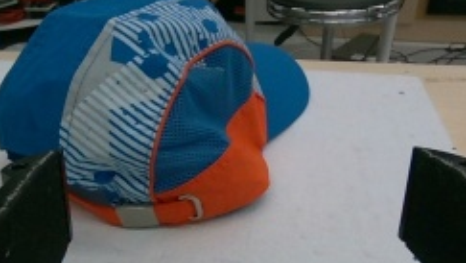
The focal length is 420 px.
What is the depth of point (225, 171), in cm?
20.8
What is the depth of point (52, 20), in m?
0.224
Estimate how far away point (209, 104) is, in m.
0.221
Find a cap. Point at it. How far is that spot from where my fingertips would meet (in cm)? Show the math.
Where the fingertips would meet: pixel (225, 179), depth ~ 11.2 cm
Cap: pixel (139, 89), depth ~ 19.1 cm
Ahead = object depth - fingertip depth = 19.1 - 11.2 = 7.9 cm
Right of the fingertips ~ -3.3 cm
Down from the fingertips ~ -3.6 cm
Distance = sqrt(ahead**2 + right**2 + down**2) = sqrt(7.9**2 + (-3.3)**2 + (-3.6)**2) = 9.3 cm
